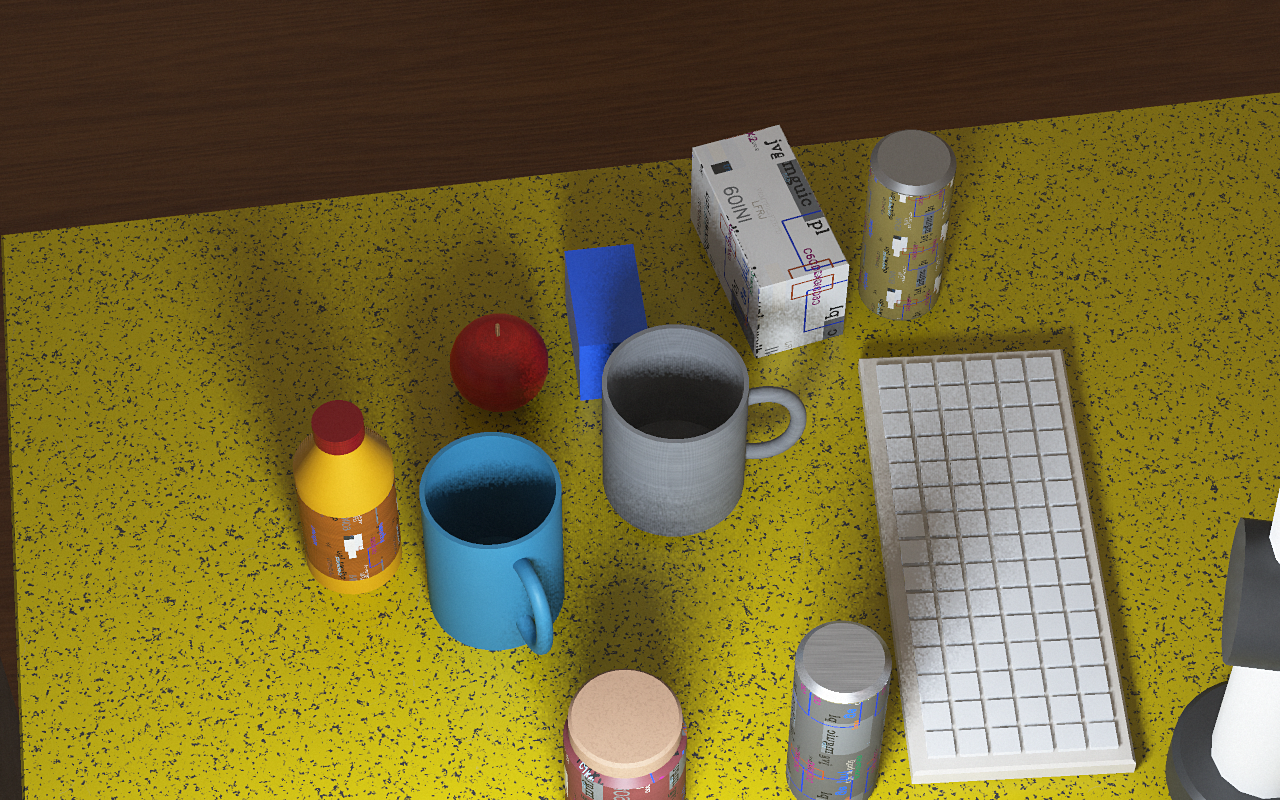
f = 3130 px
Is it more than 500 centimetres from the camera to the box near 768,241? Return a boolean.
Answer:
False
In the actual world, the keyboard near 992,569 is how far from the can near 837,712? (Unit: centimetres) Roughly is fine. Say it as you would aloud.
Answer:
Twenty-two centimetres.
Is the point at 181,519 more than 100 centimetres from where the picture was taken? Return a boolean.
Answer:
True
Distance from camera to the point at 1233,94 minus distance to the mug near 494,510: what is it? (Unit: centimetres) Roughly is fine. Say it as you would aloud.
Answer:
One hundred thirty-four centimetres.
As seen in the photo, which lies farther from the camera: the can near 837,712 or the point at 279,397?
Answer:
The point at 279,397.
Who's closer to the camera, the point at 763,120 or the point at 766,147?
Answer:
The point at 766,147.
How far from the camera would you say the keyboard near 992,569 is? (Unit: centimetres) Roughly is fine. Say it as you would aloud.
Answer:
One hundred eighty-nine centimetres.
